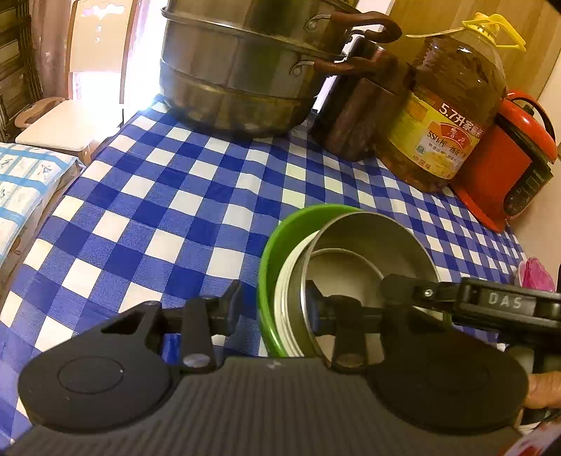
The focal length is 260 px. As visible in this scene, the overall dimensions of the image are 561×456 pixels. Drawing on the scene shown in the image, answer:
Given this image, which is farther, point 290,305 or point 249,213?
point 249,213

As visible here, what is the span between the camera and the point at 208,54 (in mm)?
251

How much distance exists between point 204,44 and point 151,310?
0.933ft

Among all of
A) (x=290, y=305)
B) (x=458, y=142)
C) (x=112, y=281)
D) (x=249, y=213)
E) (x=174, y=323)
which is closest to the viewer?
(x=174, y=323)

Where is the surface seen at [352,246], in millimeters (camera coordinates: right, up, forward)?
(58, -18, 186)

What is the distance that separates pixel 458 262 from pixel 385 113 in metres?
0.26

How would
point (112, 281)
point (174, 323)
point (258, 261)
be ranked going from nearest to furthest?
point (174, 323) → point (112, 281) → point (258, 261)

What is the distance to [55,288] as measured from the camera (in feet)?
0.48

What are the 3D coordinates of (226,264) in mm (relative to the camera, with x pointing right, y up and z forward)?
(-40, -36, 217)

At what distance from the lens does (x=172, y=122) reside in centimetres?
33.1

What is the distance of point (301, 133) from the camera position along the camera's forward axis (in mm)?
426

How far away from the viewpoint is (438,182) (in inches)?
15.42

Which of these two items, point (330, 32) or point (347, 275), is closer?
point (347, 275)

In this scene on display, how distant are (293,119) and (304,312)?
32.1 cm

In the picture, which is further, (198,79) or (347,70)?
(198,79)

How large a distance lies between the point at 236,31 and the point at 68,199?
245 millimetres

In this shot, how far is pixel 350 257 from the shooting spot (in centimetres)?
18.9

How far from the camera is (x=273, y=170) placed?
1.080 ft

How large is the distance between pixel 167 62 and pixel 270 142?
18.9cm

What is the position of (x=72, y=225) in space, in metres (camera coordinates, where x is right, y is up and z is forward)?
(-0.182, -0.004, 0.186)

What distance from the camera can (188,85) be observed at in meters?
0.28

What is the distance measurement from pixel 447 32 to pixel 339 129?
0.884 ft

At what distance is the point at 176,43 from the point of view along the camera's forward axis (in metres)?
0.25
